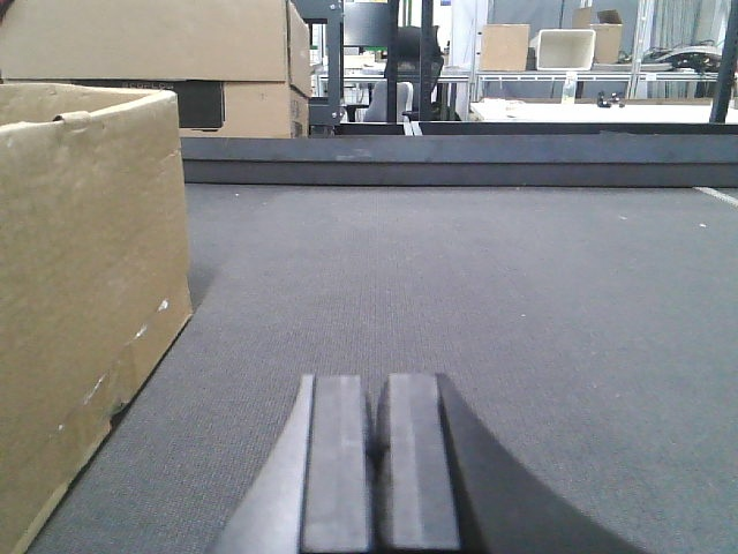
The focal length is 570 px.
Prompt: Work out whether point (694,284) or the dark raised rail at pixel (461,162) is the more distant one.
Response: dark raised rail at pixel (461,162)

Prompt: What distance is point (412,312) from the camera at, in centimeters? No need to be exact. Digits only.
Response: 52

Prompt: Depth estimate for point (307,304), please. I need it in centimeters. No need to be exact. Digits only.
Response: 54

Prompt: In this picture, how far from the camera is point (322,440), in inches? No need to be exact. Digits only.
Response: 4

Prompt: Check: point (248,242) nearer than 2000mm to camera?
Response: yes

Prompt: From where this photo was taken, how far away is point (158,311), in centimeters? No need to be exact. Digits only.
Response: 43

